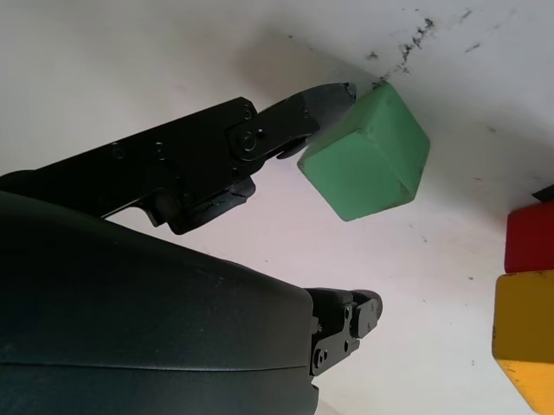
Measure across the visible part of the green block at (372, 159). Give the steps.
Real size ≈ 6.7 cm
Edges: (325, 199), (417, 121)
Size in pixels = sqrt((417 - 325)^2 + (199 - 121)^2) = 121 px
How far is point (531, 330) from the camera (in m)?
0.143
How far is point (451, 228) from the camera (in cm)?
23.1
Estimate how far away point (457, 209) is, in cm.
21.8
